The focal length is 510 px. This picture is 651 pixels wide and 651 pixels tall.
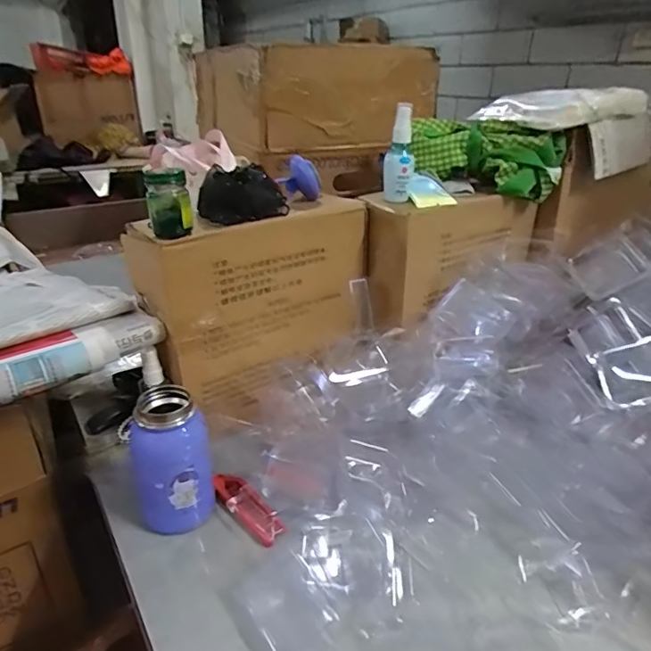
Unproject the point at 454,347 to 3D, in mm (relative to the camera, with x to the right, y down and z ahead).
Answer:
(162, 27, 643)

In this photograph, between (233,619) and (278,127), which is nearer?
(233,619)

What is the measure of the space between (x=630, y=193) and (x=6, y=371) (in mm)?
911

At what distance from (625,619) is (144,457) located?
1.497 ft

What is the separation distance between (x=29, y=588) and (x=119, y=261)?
86.7 cm

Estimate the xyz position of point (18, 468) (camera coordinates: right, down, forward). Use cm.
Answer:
(-35.9, 16.7, 59.8)

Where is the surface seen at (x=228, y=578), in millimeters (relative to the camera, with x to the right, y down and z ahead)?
(-90, 234, 474)

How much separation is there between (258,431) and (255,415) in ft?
0.335

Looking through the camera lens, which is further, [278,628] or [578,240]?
[578,240]

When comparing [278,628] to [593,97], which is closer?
[278,628]

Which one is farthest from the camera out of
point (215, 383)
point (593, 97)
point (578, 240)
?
point (578, 240)

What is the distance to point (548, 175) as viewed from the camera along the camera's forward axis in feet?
2.349

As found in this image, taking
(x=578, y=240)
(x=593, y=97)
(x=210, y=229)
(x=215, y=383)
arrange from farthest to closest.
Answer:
(x=578, y=240) > (x=593, y=97) > (x=215, y=383) > (x=210, y=229)

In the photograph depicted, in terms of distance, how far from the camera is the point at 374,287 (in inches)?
28.14

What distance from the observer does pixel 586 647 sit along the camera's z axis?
42.2cm

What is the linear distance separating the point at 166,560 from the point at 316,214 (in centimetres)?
42.0

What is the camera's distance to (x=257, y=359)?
658 millimetres

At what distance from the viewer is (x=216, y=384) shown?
635mm

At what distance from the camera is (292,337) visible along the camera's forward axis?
2.217 ft

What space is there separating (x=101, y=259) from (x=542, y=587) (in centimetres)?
124.6

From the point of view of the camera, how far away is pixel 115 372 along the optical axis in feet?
2.518

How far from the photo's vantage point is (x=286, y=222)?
2.028 ft

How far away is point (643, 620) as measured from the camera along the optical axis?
442 mm
